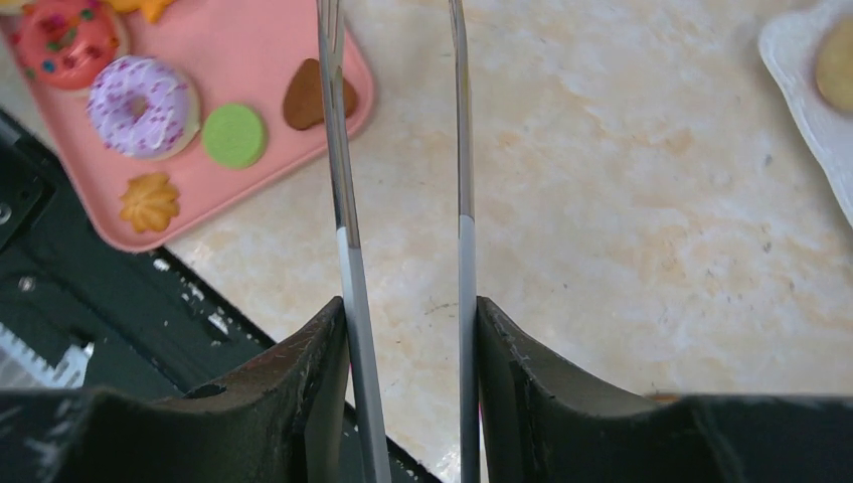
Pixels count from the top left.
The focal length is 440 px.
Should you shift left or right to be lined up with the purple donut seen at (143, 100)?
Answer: left
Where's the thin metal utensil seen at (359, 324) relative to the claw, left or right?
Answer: left
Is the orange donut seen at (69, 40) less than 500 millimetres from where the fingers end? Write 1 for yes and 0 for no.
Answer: 1
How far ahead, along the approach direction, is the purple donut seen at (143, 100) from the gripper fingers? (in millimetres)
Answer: 175
